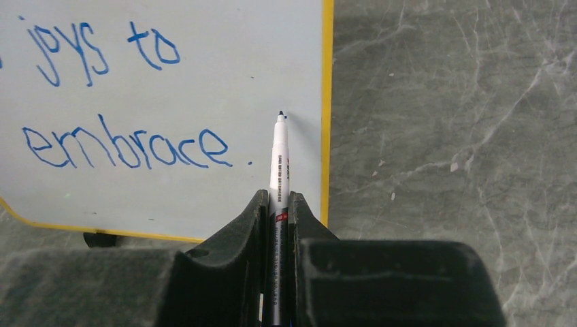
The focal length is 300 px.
the marker @ (279,153)/the point at (173,131) farther from lens: The point at (173,131).
sensor-to-point at (26,32) distance: 0.195m.
the point at (35,102) depth from viewpoint: 0.228m.
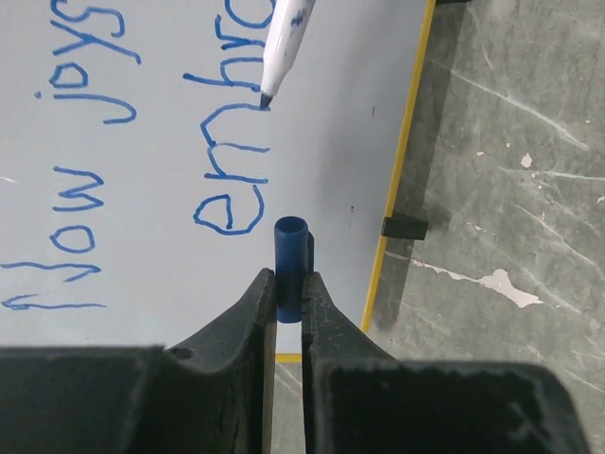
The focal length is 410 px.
the point at (498,297)/the small blue cap @ (290,260) farther from lens: The point at (498,297).
sensor-to-point at (563,96) distance: 0.238m.
the point at (371,224) depth from viewpoint: 0.276m.
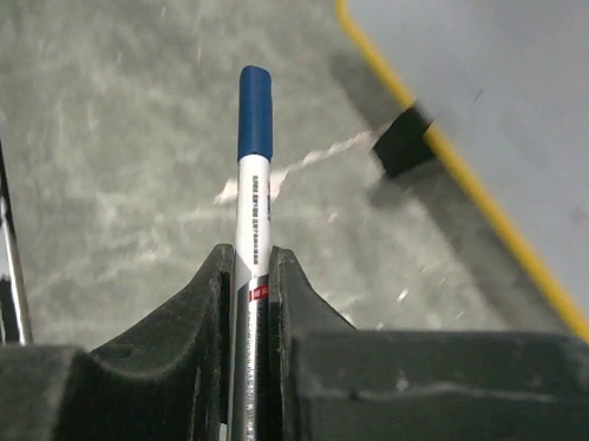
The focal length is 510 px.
the marker @ (254,152)/the point at (65,169) farther from lens: The point at (65,169).
sensor-to-point at (290,322) distance: 0.091m.
the point at (420,303) depth from viewpoint: 0.227m.
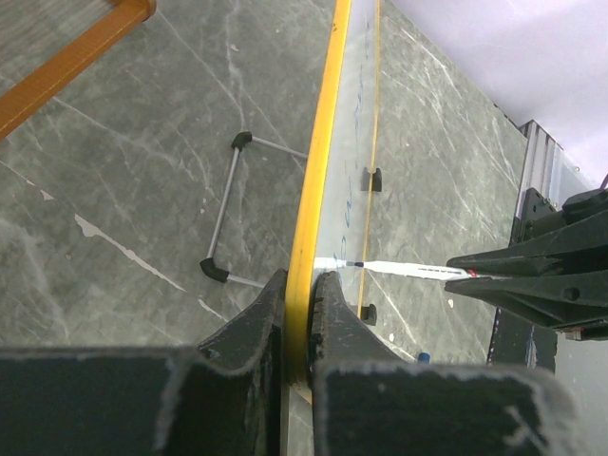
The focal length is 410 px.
the point at (590,136)/the point at (488,157) farther from lens: The point at (590,136).
sensor-to-point at (527,242) distance: 0.262m.
the point at (183,125) depth from viewpoint: 0.387m.
